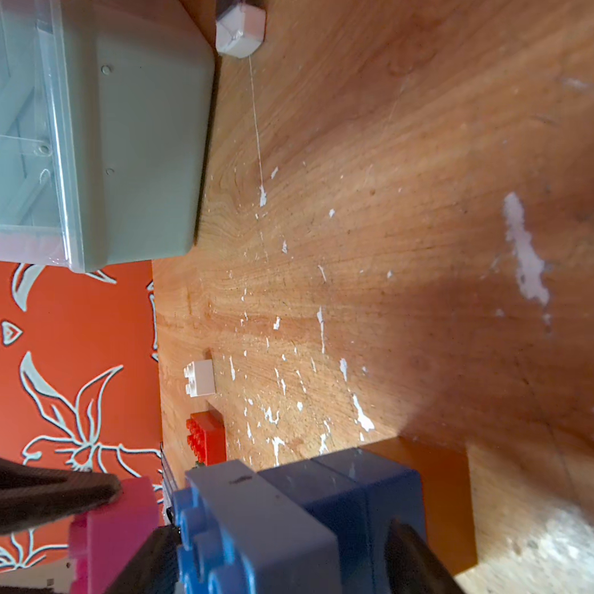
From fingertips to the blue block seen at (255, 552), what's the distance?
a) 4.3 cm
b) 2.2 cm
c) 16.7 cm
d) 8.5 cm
b
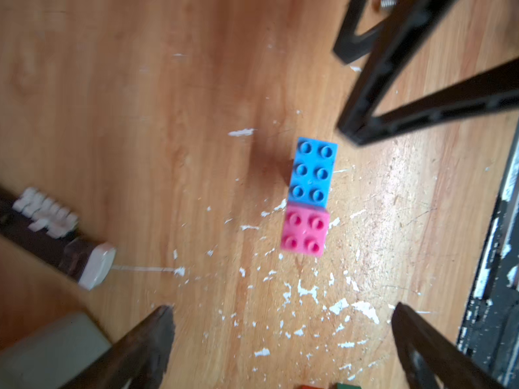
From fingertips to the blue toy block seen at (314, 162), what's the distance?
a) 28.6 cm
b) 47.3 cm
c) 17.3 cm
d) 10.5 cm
d
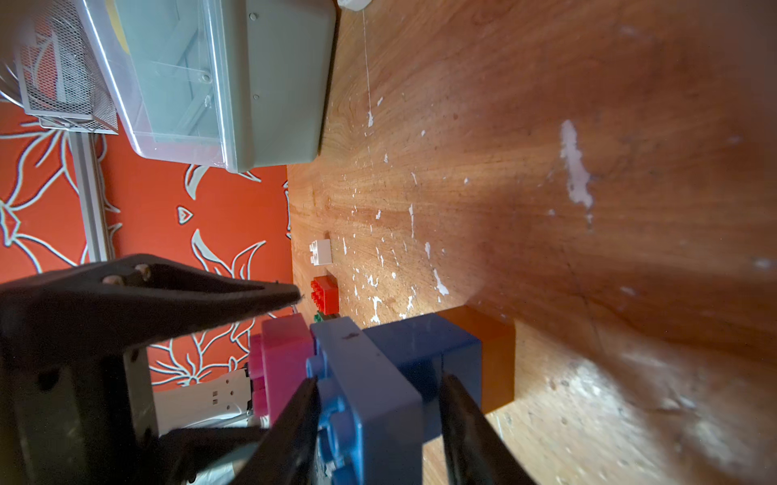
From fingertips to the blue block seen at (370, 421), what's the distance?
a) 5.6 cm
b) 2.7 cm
b
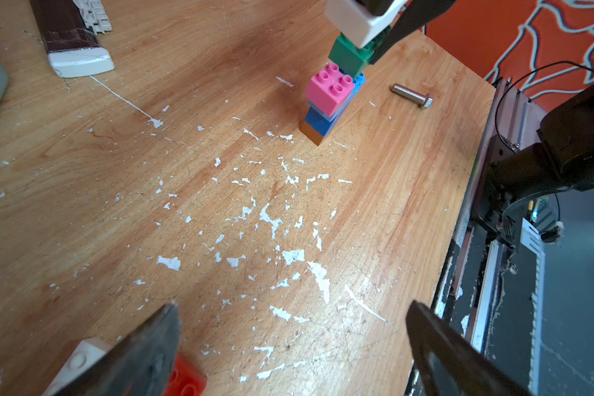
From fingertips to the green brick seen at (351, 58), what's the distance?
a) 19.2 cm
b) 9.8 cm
a
